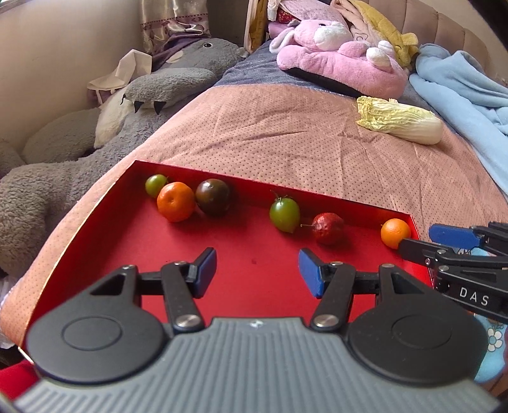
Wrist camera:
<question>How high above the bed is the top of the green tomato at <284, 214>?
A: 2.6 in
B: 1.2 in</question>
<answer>B</answer>
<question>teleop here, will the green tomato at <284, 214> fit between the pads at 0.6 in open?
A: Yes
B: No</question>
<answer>B</answer>
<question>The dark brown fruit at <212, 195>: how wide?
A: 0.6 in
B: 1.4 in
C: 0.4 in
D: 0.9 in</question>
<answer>B</answer>
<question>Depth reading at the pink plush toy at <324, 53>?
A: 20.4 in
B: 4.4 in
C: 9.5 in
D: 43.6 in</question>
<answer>A</answer>
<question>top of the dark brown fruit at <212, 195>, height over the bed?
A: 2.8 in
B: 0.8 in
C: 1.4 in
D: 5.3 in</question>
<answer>C</answer>
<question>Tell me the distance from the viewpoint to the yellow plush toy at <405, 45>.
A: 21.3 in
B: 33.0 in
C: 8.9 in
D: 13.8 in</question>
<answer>B</answer>
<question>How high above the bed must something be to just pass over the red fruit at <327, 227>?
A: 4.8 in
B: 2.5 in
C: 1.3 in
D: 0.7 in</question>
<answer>C</answer>
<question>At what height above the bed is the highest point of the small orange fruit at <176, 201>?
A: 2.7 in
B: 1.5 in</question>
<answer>B</answer>
